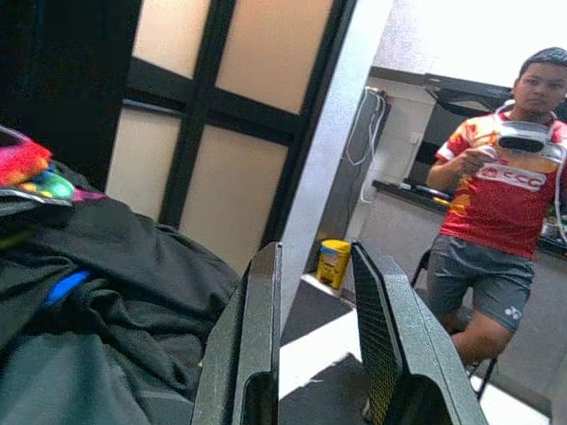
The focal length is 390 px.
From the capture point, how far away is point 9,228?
0.191 meters

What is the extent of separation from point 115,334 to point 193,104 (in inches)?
28.38

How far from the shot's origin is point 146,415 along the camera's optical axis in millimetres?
161

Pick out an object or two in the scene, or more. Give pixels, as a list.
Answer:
- overexposed white wall (469, 28)

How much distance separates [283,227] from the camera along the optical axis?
1139mm

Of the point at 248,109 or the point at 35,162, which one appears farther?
the point at 248,109

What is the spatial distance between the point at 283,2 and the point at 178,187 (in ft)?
1.627

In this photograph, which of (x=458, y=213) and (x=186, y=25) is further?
(x=458, y=213)

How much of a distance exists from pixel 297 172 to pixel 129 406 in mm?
963

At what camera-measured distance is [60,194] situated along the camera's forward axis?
228 millimetres

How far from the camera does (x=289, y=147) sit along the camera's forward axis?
3.510ft

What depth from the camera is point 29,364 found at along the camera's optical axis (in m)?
0.152

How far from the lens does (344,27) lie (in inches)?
39.82

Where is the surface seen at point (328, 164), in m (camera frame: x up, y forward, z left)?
(0.150, 1.205, -0.140)

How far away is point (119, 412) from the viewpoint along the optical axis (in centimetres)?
15.0

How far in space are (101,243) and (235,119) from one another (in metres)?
0.749

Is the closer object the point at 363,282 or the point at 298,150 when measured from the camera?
the point at 363,282

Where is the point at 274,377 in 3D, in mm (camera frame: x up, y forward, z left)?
(-29, 69, 2)
